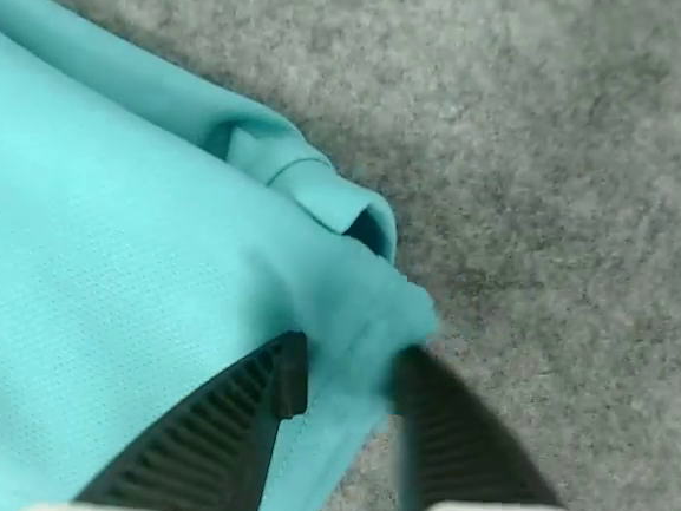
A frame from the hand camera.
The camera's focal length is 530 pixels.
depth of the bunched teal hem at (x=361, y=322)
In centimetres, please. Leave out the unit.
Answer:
13.0
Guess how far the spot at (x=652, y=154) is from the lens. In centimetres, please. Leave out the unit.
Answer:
14.2
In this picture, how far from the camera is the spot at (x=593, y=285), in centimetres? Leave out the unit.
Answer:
14.8
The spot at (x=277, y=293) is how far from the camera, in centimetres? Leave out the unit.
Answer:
12.7
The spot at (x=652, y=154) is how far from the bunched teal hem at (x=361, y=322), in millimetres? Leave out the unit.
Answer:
90
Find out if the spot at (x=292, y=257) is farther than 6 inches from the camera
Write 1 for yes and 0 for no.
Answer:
0
